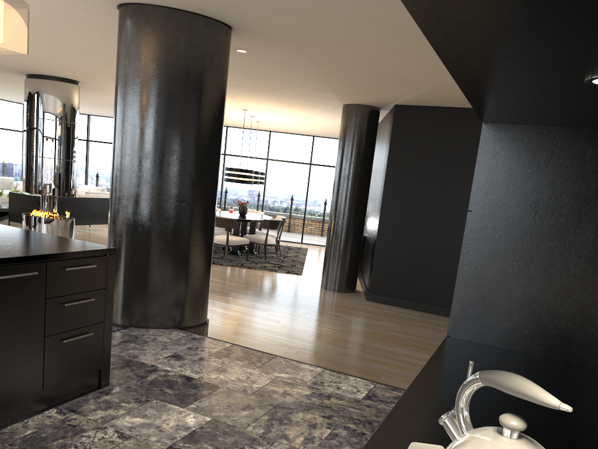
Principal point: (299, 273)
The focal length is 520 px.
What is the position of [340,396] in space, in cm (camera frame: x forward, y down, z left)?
(337, 80, -27)

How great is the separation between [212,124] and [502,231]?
2.96 meters

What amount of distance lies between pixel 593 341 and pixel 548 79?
3.46 feet

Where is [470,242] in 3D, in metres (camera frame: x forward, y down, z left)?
(1.95, -0.12, -0.65)

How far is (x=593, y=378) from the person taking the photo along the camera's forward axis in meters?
1.71

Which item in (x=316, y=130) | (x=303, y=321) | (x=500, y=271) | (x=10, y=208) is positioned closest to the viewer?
(x=500, y=271)

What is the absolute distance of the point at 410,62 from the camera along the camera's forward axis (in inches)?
184

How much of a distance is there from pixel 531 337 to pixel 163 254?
3.08 m

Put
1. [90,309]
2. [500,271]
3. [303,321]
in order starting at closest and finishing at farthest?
1. [500,271]
2. [90,309]
3. [303,321]

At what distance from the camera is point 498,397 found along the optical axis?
4.75ft

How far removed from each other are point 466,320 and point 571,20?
1346mm

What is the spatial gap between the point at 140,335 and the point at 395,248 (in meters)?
4.11

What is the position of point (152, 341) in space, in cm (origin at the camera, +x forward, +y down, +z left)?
(400, 53, 114)

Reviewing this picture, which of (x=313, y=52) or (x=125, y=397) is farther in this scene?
(x=313, y=52)

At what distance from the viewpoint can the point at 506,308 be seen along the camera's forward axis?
6.30ft

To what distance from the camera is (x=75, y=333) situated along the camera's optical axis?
282cm

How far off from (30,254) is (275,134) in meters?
11.0

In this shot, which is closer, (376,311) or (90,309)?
(90,309)

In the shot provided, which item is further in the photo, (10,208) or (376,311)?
(10,208)

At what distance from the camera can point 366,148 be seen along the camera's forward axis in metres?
7.42

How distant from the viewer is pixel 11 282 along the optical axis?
2417 millimetres

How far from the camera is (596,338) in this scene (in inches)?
71.1

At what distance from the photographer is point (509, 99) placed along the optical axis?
1.43 metres
